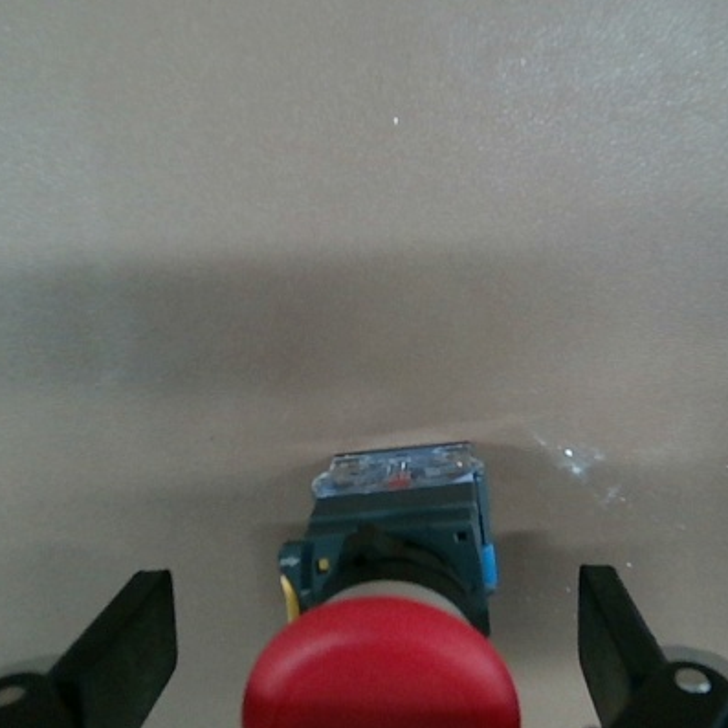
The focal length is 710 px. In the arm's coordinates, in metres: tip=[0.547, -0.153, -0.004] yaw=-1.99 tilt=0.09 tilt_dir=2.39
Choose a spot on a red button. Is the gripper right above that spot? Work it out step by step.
Red button: pixel (371, 672)
Spot straight below the gripper: (381, 571)
Offset right in the picture ≈ 0.006 m
Offset up in the picture ≈ 0.028 m (measured parallel to the ground, though from here the point appears below the landing spot)
Picture right, in the arm's axes = (cos(yaw), sin(yaw)) = (cos(-1.99), sin(-1.99)) = (-0.407, -0.913)
Picture up, in the arm's axes = (-sin(yaw), cos(yaw)) = (0.913, -0.407)
Move = offset right × picture right + offset up × picture up = 0.006 × (-0.407, -0.913) + 0.028 × (0.913, -0.407) = (0.023, -0.017) m
Target = tip + move = (0.547, -0.153) + (0.023, -0.017) = (0.570, -0.170) m
Distance to move = √(0.023² + (-0.017)²) = 0.029 m
Lined up (within 0.02 m)? 0.029 ≥ 0.02, so no
